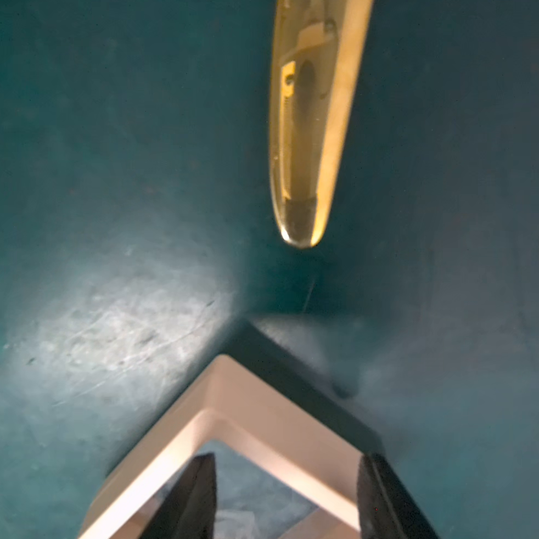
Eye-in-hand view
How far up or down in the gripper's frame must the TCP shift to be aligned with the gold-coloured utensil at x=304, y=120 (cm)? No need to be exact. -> You'd move 8 centimetres up.
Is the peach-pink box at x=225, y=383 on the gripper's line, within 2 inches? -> Yes
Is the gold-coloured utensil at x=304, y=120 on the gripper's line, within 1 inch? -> No
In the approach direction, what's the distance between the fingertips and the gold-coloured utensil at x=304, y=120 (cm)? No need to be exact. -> 2 centimetres from the fingertips.
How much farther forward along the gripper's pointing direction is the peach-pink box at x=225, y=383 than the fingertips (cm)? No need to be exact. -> 1 centimetre or so.
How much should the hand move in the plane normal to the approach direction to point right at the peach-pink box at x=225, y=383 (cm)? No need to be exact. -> It's 2 centimetres left and 2 centimetres up.
